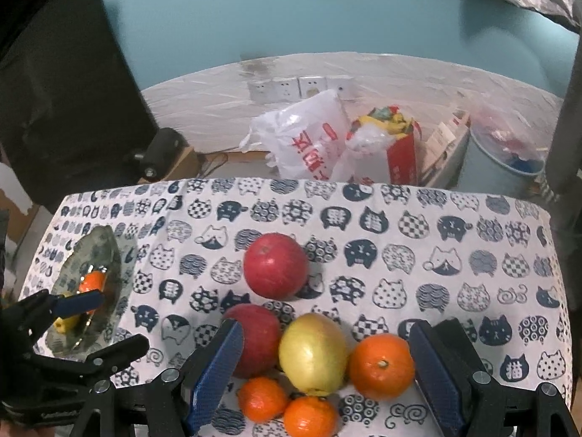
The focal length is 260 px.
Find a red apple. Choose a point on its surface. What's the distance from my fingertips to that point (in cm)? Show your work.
Where the fingertips would meet: pixel (327, 329), depth ~ 12.9 cm
Red apple: pixel (274, 263), depth ~ 25.0 cm
Forward = object depth - fingertip depth = 25.0 - 12.9 = 12.1 cm
Right of the fingertips ~ -5.1 cm
Down from the fingertips ~ -3.1 cm
Straight-line distance = sqrt(forward**2 + right**2 + down**2) = sqrt(12.1**2 + (-5.1)**2 + (-3.1)**2) = 13.5 cm
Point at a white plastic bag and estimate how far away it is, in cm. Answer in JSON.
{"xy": [305, 135], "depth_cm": 66.8}
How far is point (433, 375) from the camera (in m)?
0.084
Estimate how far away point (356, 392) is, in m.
0.236
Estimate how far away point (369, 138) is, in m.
0.559
